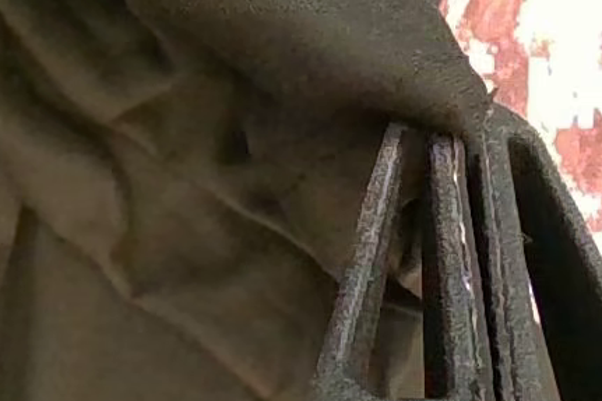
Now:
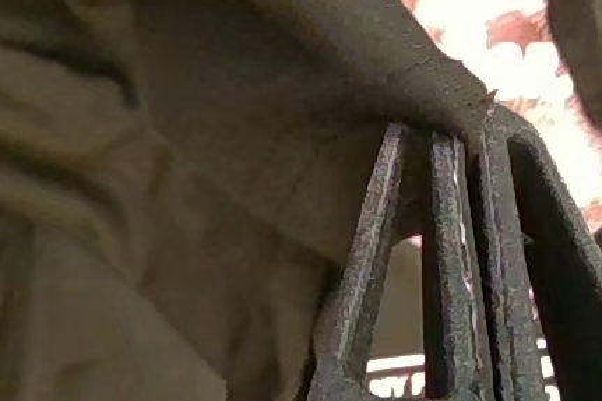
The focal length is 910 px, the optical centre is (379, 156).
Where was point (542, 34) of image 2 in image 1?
out of view
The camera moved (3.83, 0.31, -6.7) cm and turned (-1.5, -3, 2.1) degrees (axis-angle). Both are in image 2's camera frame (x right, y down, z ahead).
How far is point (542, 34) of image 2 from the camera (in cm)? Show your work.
Same point in image 1: out of view, so can't triangulate
Estimated depth: about 33.4 cm
